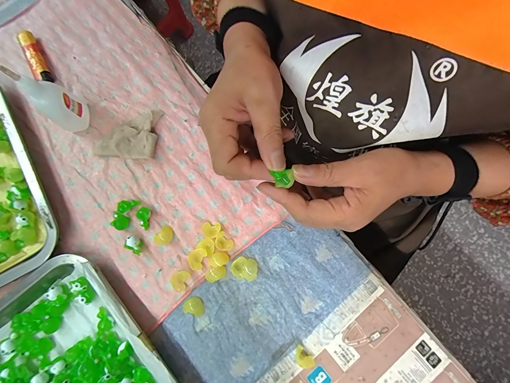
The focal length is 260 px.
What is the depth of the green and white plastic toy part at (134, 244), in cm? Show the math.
Opposite edges: (125, 239), (142, 249)
Physical size ≈ 2.2 cm
Size in the image = √((142 - 125)² + (249 - 239)²) = 20 px
Distance from the camera = focal length × physical size / size in the image = 260 × 2.2 / 20 = 28.6 cm
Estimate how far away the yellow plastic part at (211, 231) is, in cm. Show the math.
Opposite edges: (201, 229), (221, 229)
Physical size ≈ 2.4 cm
Size in the image = 221 - 201 = 20 px
Distance from the camera = focal length × physical size / size in the image = 260 × 2.4 / 20 = 31.2 cm
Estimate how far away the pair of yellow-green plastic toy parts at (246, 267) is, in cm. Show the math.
Opposite edges: (230, 268), (258, 268)
Physical size ≈ 3.1 cm
Size in the image = 258 - 230 = 28 px
Distance from the camera = focal length × physical size / size in the image = 260 × 3.1 / 28 = 28.8 cm
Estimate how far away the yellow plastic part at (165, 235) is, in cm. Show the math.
Opposite edges: (171, 227), (156, 244)
Physical size ≈ 2.6 cm
Size in the image = √((171 - 156)² + (244 - 227)²) = 23 px
Distance from the camera = focal length × physical size / size in the image = 260 × 2.6 / 23 = 29.4 cm
